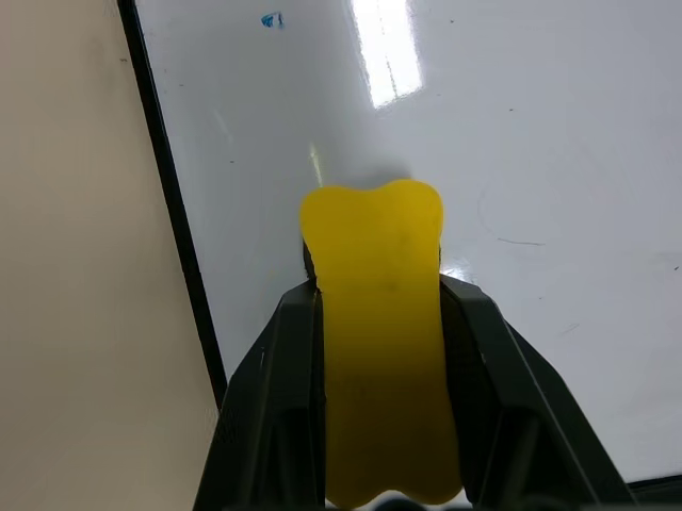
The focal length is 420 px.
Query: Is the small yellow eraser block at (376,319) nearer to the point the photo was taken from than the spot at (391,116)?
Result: yes
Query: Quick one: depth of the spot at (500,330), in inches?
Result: Estimated at 2.8in.
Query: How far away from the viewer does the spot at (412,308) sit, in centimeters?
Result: It's roughly 8.2cm from the lens.
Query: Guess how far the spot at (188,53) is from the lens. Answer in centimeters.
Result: 9.9cm from the camera.
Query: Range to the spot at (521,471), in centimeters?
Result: Roughly 6.3cm.
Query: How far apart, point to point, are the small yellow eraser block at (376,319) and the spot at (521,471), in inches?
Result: approx 1.3in
